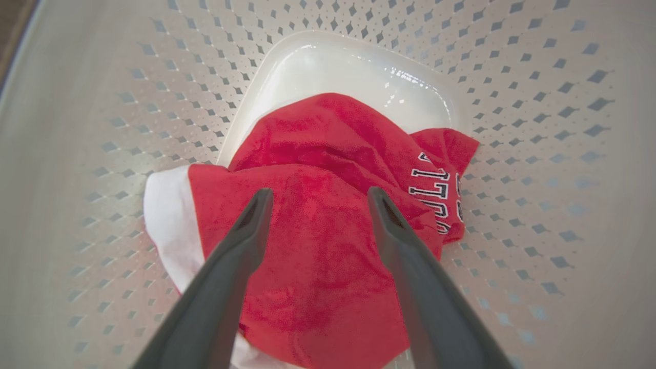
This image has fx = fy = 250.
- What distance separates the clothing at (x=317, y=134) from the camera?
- 7.2 in.
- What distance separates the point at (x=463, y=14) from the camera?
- 5.7 in.
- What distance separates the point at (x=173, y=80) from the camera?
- 6.2 in.
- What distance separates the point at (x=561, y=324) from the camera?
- 3.4 in.
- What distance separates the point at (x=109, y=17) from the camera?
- 4.3 in.
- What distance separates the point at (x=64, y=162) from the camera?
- 4.4 in.
